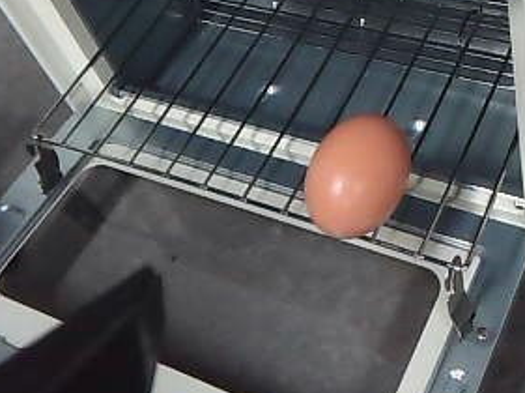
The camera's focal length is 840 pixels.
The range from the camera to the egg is 0.371m.
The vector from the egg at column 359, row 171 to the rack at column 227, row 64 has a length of 0.207m.
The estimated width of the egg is 0.044m.
